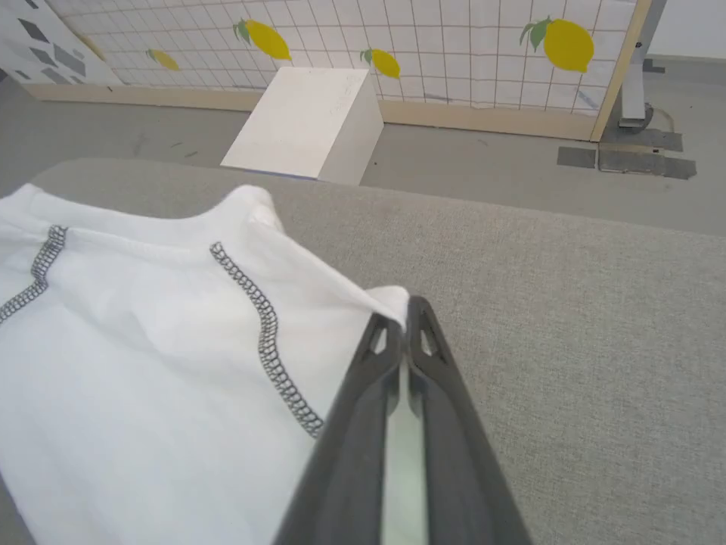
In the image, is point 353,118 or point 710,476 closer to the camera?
point 710,476

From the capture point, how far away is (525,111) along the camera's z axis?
70.6 cm

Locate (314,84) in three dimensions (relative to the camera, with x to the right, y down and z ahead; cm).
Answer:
(-9.8, -39.1, 78.1)

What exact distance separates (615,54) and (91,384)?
2.484ft

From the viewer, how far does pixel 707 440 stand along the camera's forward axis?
19.4 centimetres

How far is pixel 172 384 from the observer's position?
0.185 m

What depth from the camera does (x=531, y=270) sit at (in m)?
0.268

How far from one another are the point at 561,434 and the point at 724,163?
28.47 inches

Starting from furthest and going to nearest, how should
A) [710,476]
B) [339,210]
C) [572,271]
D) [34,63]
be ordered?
1. [34,63]
2. [339,210]
3. [572,271]
4. [710,476]

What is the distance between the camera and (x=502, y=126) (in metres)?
0.758

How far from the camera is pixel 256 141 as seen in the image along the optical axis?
75.2 cm

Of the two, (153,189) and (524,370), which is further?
(153,189)

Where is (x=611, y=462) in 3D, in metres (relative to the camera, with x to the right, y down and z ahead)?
(0.143, 0.109, 0.202)

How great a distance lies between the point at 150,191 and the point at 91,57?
92.9 centimetres

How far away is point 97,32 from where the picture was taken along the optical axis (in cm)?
93.1

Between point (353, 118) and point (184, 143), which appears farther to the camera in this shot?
point (184, 143)

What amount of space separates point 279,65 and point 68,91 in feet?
2.850

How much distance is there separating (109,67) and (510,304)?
1260 mm

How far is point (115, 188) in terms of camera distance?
17.39 inches

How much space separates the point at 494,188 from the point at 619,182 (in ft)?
0.733

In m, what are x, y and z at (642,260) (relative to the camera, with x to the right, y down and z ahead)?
(0.202, -0.008, 0.253)

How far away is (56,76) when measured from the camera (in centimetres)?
117.5

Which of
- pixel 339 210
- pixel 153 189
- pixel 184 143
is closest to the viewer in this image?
pixel 339 210
